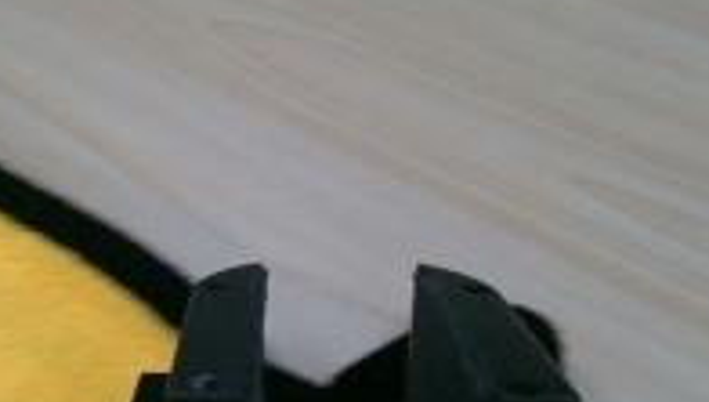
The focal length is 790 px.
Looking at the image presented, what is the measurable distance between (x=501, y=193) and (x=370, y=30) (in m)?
0.062

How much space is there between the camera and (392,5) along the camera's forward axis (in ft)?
0.711

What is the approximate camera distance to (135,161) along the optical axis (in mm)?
177

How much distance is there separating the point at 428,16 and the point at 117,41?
0.082 metres

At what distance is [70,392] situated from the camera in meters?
0.139

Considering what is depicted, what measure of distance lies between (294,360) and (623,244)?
0.072m

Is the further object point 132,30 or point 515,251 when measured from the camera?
point 132,30

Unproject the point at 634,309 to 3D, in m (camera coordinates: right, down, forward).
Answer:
(0.053, 0.021, 0.157)

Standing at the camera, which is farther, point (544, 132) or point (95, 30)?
point (95, 30)

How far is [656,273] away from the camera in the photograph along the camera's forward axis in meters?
0.163

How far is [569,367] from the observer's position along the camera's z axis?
0.148m

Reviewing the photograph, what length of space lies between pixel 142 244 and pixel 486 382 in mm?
103

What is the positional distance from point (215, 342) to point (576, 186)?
115 mm

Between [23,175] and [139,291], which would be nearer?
[139,291]

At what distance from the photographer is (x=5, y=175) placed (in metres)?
0.172

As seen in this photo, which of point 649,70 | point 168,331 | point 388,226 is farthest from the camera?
point 649,70

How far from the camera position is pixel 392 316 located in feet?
0.504

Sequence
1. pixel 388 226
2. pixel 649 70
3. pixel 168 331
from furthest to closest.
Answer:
pixel 649 70
pixel 388 226
pixel 168 331

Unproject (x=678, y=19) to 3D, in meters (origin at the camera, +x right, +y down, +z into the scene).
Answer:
(0.081, -0.045, 0.215)

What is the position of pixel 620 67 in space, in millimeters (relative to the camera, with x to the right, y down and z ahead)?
(64, -32, 203)

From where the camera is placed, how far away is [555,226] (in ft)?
0.557

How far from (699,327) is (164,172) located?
0.373 ft

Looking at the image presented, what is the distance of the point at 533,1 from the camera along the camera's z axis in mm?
219
